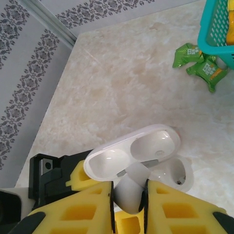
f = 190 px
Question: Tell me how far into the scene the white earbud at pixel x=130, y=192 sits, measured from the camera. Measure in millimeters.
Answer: Approx. 87 millimeters.

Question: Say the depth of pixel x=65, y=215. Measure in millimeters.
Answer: Approx. 67 millimeters.

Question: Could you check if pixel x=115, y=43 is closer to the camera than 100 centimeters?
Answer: Yes.

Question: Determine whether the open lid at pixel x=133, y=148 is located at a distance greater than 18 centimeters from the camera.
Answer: No.

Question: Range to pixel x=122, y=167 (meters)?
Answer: Approx. 0.117 meters.

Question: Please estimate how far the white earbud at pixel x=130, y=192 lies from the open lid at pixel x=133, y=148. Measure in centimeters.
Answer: Approx. 3.0 centimeters.

